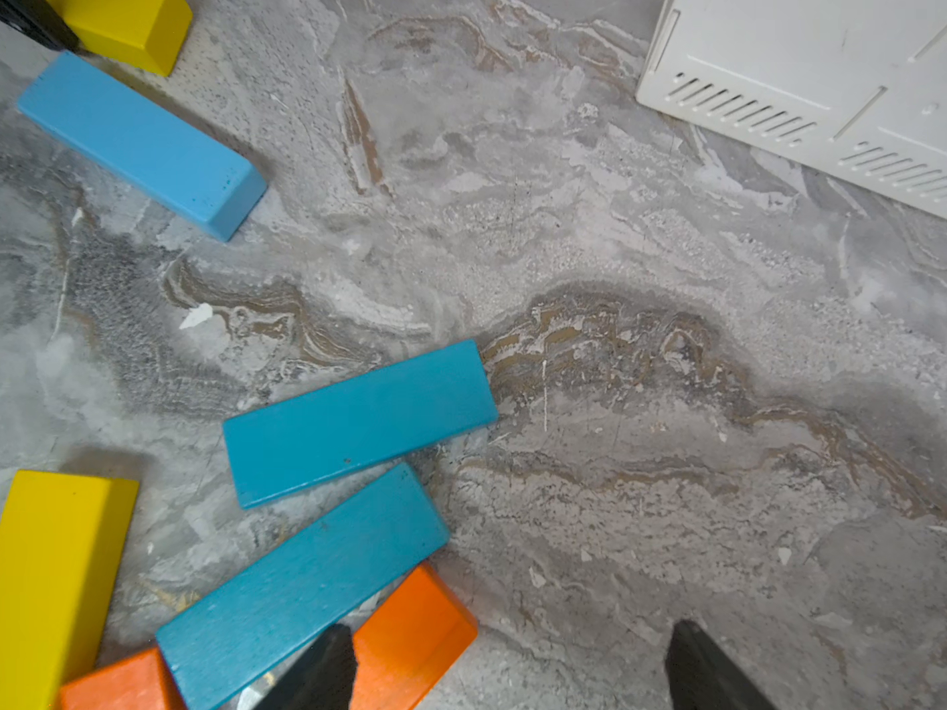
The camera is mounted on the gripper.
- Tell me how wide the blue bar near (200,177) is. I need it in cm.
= 3.0
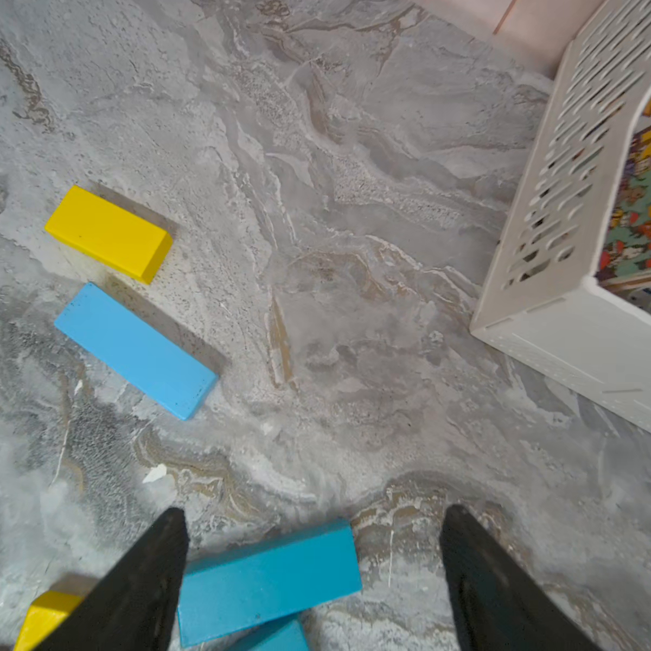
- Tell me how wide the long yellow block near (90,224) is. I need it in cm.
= 3.2
